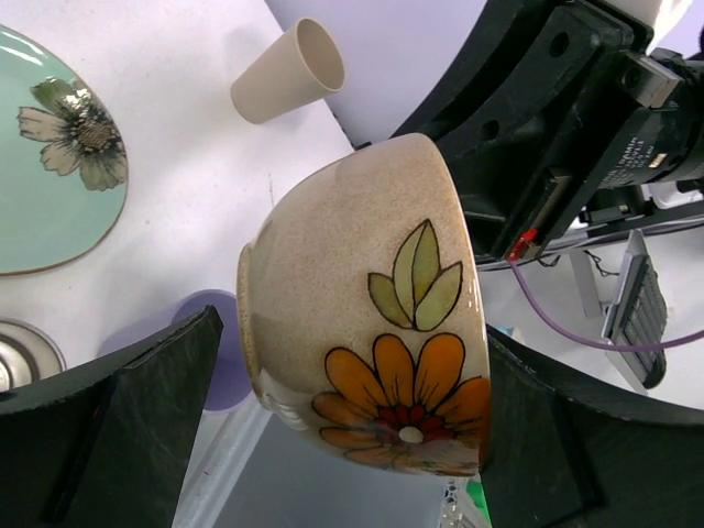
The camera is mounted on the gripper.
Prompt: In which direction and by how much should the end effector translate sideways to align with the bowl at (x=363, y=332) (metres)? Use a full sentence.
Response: Measured sideways from the fingers, the position of the bowl at (x=363, y=332) is 0.009 m right.

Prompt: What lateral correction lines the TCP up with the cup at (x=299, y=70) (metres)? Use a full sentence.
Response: Seen from the wrist camera, the cup at (x=299, y=70) is offset from the fingertips by 0.055 m left.

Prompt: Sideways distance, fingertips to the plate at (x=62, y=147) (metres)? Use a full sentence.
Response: To line the gripper up with the plate, it needs to move 0.242 m left.

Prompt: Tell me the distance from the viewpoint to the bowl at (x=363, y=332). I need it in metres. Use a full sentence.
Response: The camera is separated from the bowl at (x=363, y=332) by 0.102 m.

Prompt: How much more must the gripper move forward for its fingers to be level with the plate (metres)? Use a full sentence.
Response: The axial distance from the jaws to the plate is 0.223 m.

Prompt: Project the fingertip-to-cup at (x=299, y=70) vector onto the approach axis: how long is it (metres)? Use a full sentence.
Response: Counting only the direction the gripper points, the cup at (x=299, y=70) is ahead of the jaw tips by 0.382 m.

